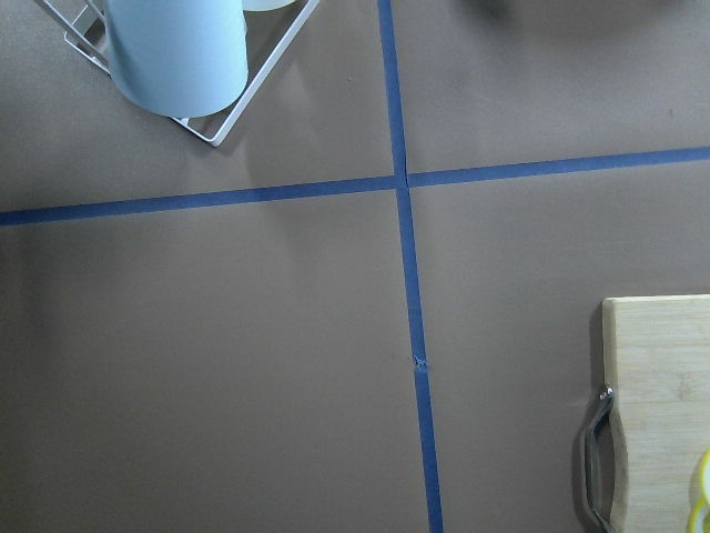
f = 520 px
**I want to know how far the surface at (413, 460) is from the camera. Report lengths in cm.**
about 37.3 centimetres

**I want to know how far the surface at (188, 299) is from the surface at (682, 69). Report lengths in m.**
about 0.404 metres

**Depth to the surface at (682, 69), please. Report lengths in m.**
about 0.384 metres

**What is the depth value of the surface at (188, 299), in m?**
about 0.374 metres

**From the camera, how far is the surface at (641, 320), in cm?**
about 36.3 centimetres

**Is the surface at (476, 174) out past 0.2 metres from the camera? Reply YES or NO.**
YES

